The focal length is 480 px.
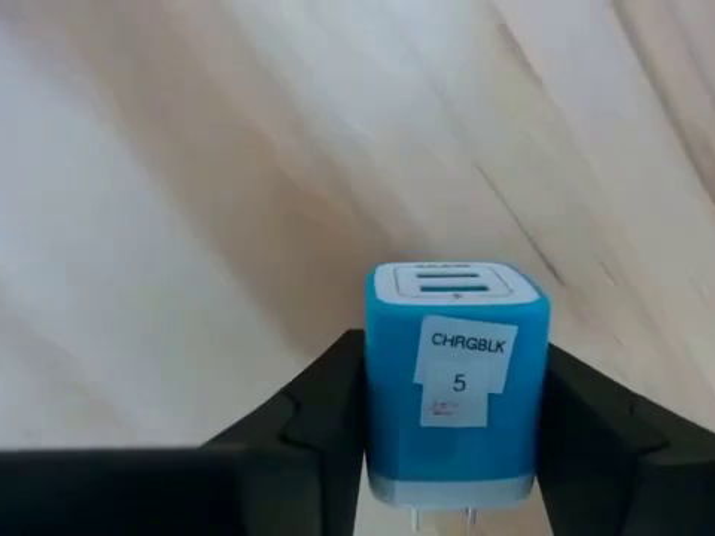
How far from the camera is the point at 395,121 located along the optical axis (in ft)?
0.390

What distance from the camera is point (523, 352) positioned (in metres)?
0.078

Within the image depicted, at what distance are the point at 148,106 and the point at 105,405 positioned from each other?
7.7 cm

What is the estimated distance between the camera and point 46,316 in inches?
5.00

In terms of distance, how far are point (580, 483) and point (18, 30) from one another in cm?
14.6

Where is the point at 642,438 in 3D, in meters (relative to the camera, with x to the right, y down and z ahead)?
(0.036, 0.022, 0.058)

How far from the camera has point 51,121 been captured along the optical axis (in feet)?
0.388

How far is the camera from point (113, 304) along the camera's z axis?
127 mm

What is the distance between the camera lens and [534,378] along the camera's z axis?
79 millimetres

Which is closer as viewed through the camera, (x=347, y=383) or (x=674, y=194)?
(x=347, y=383)

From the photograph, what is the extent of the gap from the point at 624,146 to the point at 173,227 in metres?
0.117

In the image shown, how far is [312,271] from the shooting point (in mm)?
126

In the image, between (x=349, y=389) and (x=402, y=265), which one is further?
(x=402, y=265)

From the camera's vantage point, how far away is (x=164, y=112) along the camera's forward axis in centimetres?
11.8

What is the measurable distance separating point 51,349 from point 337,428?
97 millimetres

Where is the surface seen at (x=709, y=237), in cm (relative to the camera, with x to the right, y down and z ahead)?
(9.8, -0.9, 12.5)

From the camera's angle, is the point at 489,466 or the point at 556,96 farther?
the point at 556,96
